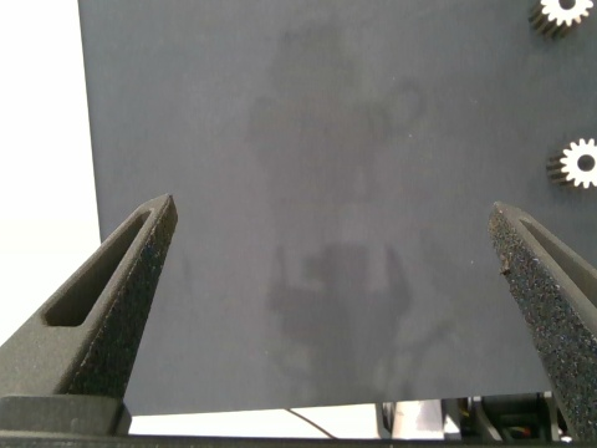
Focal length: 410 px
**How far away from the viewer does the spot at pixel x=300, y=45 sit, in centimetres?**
39.3

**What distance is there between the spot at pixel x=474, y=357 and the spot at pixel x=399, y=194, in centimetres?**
16.8

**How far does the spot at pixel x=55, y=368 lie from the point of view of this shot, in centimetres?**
6.7

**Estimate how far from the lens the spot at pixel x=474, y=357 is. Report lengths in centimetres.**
37.7

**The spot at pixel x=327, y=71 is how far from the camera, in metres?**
0.391

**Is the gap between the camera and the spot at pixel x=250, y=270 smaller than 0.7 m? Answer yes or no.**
yes

